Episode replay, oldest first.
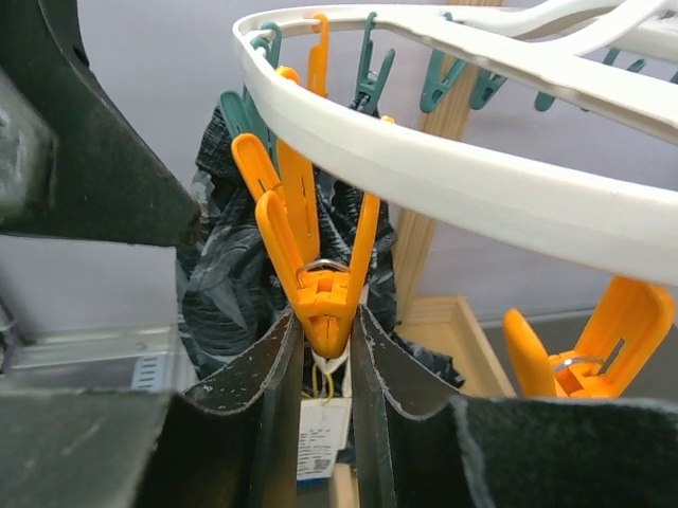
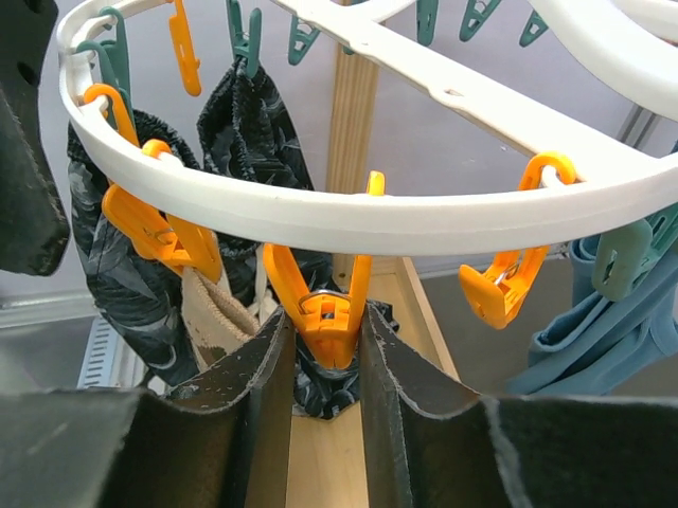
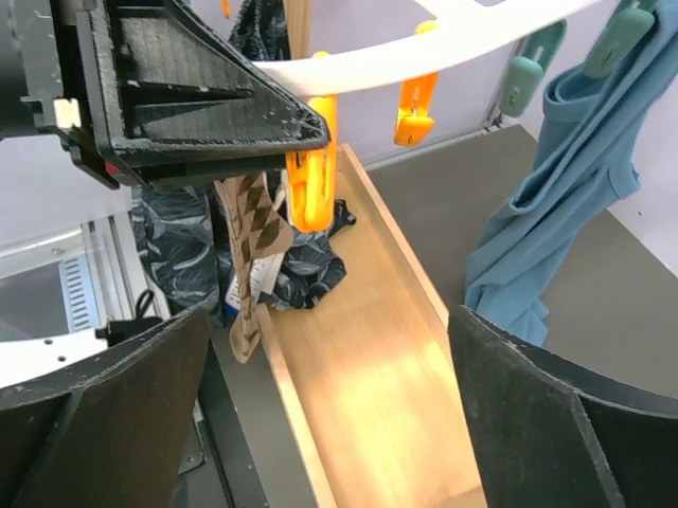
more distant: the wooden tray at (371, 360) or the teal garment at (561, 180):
the wooden tray
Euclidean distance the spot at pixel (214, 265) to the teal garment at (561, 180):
374 mm
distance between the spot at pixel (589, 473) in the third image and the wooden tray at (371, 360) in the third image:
498 mm
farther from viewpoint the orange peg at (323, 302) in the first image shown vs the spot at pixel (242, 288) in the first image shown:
the spot at pixel (242, 288) in the first image shown
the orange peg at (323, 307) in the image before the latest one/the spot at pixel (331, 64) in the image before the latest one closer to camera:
the orange peg at (323, 307) in the image before the latest one
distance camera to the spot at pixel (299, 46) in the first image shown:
412 mm
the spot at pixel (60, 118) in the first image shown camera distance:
121 mm
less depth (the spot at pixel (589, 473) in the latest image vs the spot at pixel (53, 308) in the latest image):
the spot at pixel (589, 473) in the latest image
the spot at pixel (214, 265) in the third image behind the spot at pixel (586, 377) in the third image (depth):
394 mm
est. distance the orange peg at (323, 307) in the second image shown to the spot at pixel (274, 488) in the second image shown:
60 mm
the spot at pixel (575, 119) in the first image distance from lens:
536 mm
